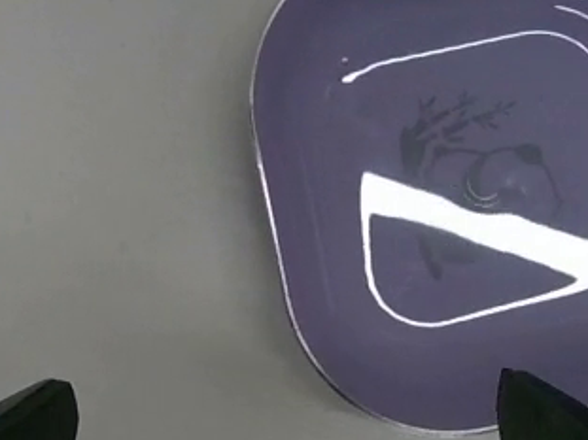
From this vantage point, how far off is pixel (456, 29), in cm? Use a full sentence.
From where the picture was taken, pixel (456, 29) is about 23.8 centimetres away.

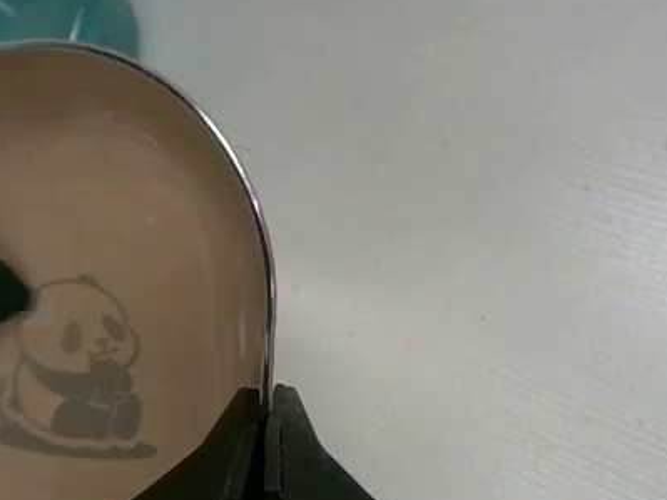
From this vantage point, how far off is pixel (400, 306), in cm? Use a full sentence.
From where the picture was taken, pixel (400, 306) is about 32.8 centimetres away.

